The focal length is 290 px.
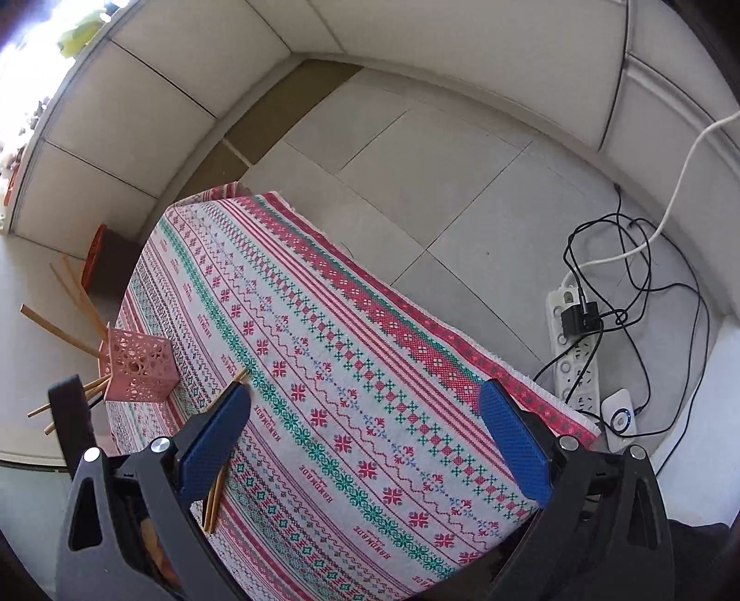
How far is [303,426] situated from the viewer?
21.8 centimetres

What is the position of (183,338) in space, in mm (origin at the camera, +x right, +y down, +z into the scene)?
(-234, 42, 313)

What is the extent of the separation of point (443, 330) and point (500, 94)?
1.644ft

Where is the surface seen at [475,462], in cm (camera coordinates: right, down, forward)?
(7.4, 10.5, 16.0)

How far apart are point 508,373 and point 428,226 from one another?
36.1 cm

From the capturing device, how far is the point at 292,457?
217 millimetres

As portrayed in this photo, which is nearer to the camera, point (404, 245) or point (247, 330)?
point (247, 330)

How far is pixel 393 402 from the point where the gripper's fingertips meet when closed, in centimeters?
7.3

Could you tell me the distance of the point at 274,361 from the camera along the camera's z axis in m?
0.243

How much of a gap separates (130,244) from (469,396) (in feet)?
3.739

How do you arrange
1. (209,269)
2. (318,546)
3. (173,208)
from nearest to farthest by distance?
(318,546) < (209,269) < (173,208)

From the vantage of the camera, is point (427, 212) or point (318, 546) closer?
point (318, 546)

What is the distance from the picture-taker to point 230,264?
0.297m

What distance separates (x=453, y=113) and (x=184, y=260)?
0.617 metres

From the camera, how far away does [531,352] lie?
1.254 feet

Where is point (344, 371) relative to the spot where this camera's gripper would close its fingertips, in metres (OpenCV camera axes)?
(-0.017, 0.014, 0.084)

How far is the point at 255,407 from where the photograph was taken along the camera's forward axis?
243 millimetres

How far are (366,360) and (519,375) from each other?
115 mm

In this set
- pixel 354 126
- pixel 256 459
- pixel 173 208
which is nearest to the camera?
pixel 256 459

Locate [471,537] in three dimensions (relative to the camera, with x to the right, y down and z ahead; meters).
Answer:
(0.077, 0.170, 0.146)

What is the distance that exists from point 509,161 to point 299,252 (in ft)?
1.481

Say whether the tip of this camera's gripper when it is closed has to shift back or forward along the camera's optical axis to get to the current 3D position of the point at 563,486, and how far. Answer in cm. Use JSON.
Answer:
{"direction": "back", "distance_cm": 8.3}

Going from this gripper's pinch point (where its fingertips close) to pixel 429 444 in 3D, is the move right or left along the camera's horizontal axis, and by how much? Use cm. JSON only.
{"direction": "right", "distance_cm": 4.3}

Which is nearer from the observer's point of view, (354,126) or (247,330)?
(247,330)

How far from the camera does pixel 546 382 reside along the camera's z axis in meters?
0.362

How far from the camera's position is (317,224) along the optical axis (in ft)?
1.950

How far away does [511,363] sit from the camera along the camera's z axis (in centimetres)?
39.2
